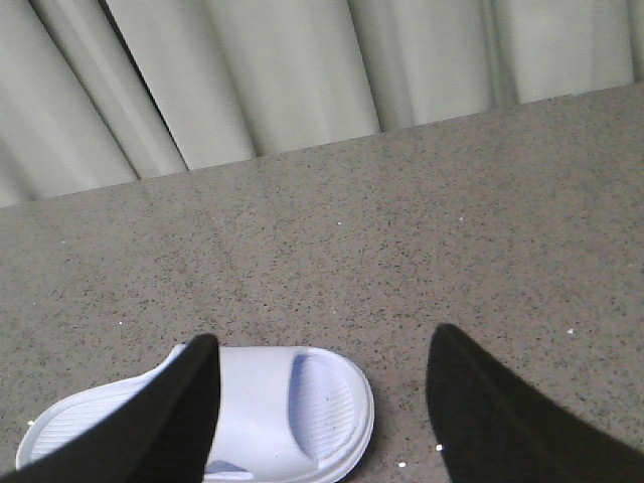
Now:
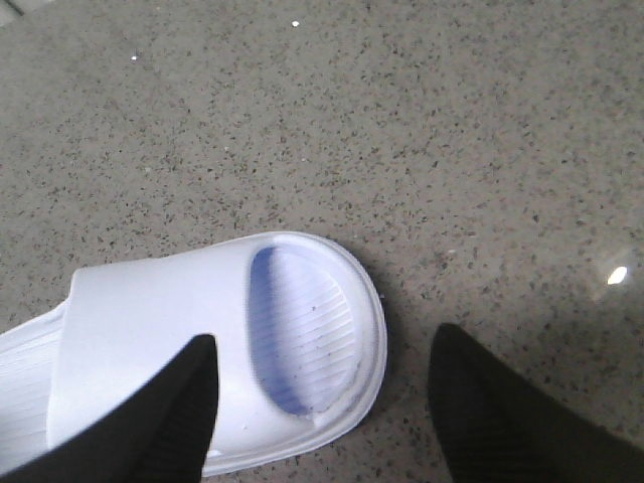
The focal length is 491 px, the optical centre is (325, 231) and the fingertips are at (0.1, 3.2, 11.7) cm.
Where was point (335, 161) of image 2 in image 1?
[354, 313]
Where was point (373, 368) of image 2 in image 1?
[363, 433]
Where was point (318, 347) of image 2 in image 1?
[327, 423]
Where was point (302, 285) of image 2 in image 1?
[322, 383]
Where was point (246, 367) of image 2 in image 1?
[283, 418]
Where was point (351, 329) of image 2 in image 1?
[351, 411]
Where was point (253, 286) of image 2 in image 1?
[292, 374]
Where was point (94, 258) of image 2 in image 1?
[167, 350]
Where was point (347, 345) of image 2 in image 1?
[347, 421]
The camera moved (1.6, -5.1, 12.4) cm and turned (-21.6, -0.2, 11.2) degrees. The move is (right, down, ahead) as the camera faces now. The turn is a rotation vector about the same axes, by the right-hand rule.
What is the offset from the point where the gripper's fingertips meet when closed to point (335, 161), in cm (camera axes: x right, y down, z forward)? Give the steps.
In image 1: (354, 313)
Lens distortion: small
Without the rotation = (354, 313) rotated by (21.6, 0.2, -11.2) degrees = (353, 119)
Parallax in y = 119 - 161 = -42 px
Pixels from centre = 119 - 231 = -112 px
Depth = (focal length × move down - pixels from centre × move ahead) / parallax = (491 × (-5.1) - (-112) × 12.4) / (-42) = (-2504.1 - (-1388.8)) / (-42) = -1115.3 / (-42) = 26.6 cm
Right of the camera = (x - centre x) × depth / focal length = (335 - 325) × 26.6 / 491 = 0.5 cm
Down from the camera = (y - centre y) × depth / focal length = (161 - 231) × 26.6 / 491 = -3.8 cm
Offset = (right, down, depth) - fingertips = (0.5, -3.8, 26.6) - (0.1, 3.2, 11.7) = (0.4, -7.0, 14.9) cm
Between the fingers? no
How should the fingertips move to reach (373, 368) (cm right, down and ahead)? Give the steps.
In image 1: (363, 433)
Lens distortion: small
Without the rotation = (363, 433) rotated by (21.6, 0.2, -11.2) degrees = (380, 228)
Parallax in y = 228 - 368 = -140 px
Pixels from centre = 228 - 231 = -3 px
Depth = (focal length × move down - pixels from centre × move ahead) / parallax = (491 × (-5.1) - (-3) × 12.4) / (-140) = (-2504.1 - (-37.2)) / (-140) = -2466.9 / (-140) = 17.6 cm
Right of the camera = (x - centre x) × depth / focal length = (373 - 325) × 17.6 / 491 = 1.7 cm
Down from the camera = (y - centre y) × depth / focal length = (368 - 231) × 17.6 / 491 = 4.9 cm
Offset = (right, down, depth) - fingertips = (1.7, 4.9, 17.6) - (0.1, 3.2, 11.7) = (1.6, 1.7, 5.9) cm
Between the fingers? no
